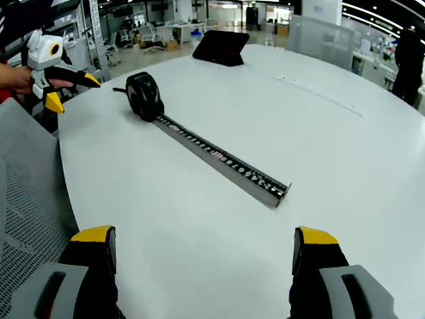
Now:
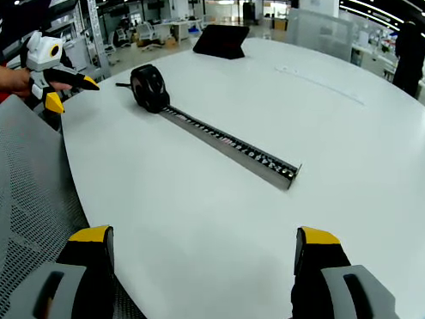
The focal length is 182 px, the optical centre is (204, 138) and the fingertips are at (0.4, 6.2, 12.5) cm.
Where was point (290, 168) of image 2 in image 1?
[280, 186]
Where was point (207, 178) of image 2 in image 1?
[195, 193]
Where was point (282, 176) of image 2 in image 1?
[271, 194]
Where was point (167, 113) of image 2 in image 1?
[161, 122]
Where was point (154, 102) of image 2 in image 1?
[147, 111]
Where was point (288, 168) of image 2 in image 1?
[277, 186]
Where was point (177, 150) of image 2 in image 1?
[168, 161]
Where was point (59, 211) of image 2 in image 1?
[53, 216]
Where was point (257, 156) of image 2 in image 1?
[246, 173]
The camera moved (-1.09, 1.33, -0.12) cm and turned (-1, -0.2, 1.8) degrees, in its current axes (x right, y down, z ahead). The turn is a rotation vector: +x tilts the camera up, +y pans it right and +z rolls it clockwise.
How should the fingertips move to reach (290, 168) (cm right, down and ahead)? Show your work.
Match in image 1: (280, 186)
Lens distortion: too large to triangulate
Depth ≈ 18.9 cm
Right of the camera ≈ 9.8 cm
Down from the camera ≈ 3.4 cm
From the fingertips = (right, down, depth) - fingertips = (9.8, 3.4, 18.9) - (0.4, 6.2, 12.5) = (9.4, -2.8, 6.4) cm
Between the fingers? no
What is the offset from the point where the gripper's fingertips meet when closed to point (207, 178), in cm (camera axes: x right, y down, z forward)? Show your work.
Match in image 1: (195, 193)
Lens distortion: too large to triangulate
Depth ≈ 20.6 cm
Right of the camera = (x - centre x) × depth / focal length = (207 - 204) × 20.6 / 182 = 0.3 cm
Down from the camera = (y - centre y) × depth / focal length = (178 - 138) × 20.6 / 182 = 4.5 cm
From the fingertips = (right, down, depth) - fingertips = (0.3, 4.5, 20.6) - (0.4, 6.2, 12.5) = (-0.1, -1.7, 8.1) cm
Between the fingers? no
